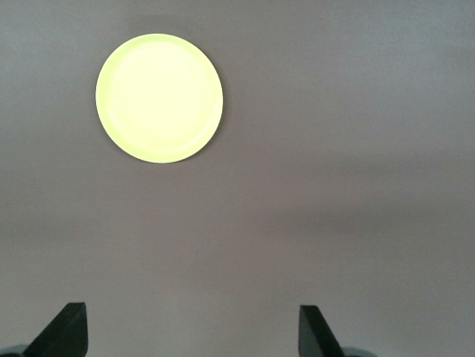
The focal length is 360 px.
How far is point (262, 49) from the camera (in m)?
0.530
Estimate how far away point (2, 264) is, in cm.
60.7
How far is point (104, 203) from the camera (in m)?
0.585
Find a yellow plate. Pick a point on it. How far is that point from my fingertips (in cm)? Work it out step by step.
Where the fingertips would meet: pixel (196, 314), depth ≈ 16.4 cm
Yellow plate: pixel (159, 92), depth ≈ 53.9 cm
Ahead = object depth - fingertip depth = 53.9 - 16.4 = 37.5 cm
Right of the fingertips ≈ -8.1 cm
Down from the fingertips ≈ -19.5 cm
Total distance = √(ahead² + right² + down²) = √(37.5² + (-8.1)² + (-19.5)²) = 43.0 cm
